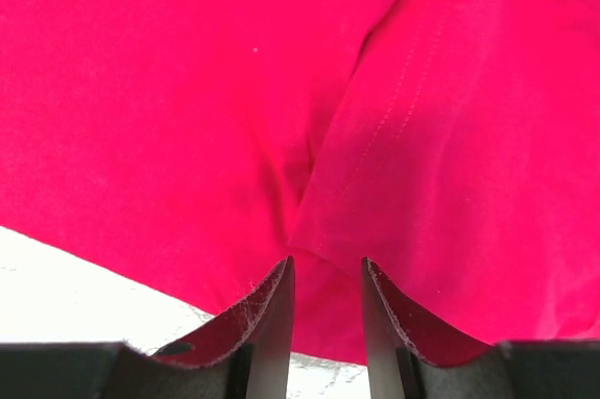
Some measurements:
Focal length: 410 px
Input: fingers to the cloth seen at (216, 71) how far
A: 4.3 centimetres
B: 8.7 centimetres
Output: B
